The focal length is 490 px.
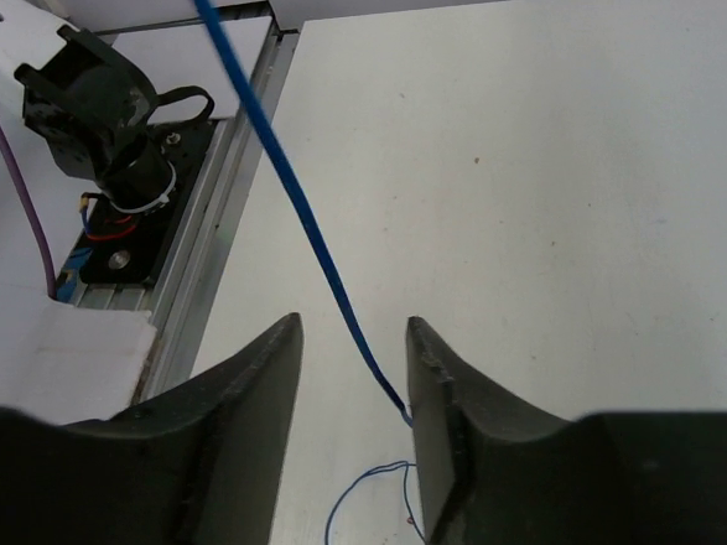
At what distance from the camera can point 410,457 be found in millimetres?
299

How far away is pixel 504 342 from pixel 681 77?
312mm

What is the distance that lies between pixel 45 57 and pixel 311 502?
0.354m

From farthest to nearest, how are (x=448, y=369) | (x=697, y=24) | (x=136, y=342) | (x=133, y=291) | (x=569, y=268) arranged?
(x=697, y=24) → (x=133, y=291) → (x=136, y=342) → (x=569, y=268) → (x=448, y=369)

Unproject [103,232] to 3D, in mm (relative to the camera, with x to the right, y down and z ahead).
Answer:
(-238, -37, 446)

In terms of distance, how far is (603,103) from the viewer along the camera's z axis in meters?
0.429

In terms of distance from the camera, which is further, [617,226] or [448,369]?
[617,226]

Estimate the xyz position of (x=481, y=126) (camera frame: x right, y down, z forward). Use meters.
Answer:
(0.108, -0.133, 0.442)

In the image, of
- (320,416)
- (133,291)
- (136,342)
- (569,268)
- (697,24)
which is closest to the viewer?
(320,416)

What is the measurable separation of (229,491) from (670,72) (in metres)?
0.518

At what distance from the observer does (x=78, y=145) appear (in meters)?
0.367

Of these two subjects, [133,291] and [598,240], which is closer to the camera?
[598,240]

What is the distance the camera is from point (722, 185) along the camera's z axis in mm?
360

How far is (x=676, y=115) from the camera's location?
40.6 centimetres

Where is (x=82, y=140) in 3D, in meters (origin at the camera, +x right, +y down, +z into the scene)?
(-0.210, -0.099, 0.364)

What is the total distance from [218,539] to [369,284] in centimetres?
30.1

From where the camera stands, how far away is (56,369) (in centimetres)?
38.5

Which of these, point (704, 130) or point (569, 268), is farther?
point (704, 130)

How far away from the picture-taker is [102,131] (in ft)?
1.186

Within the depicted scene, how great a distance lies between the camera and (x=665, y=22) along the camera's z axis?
0.474 meters

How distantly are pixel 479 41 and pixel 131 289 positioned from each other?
1.395 ft

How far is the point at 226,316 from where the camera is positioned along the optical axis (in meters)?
0.379

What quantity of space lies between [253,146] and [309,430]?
12.07 inches
